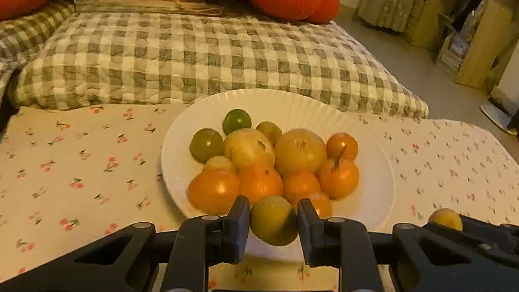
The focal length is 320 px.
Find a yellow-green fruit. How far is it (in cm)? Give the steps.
Pixel: (273, 216)
Opposite edges: (271, 195), (275, 245)
Apparent span = √((275 − 271)² + (245 − 195)²) = 50 px
Physical span ≈ 2.3 cm
Distance from the camera = focal length × physical span ÷ apparent span = 320 × 2.3 ÷ 50 = 14.7 cm
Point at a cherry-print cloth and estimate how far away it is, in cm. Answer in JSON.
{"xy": [67, 178], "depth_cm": 24.9}
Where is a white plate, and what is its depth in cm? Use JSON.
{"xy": [369, 205], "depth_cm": 25.7}
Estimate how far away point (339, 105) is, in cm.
42.9
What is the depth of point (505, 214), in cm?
32.9
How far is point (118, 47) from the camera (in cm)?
33.4
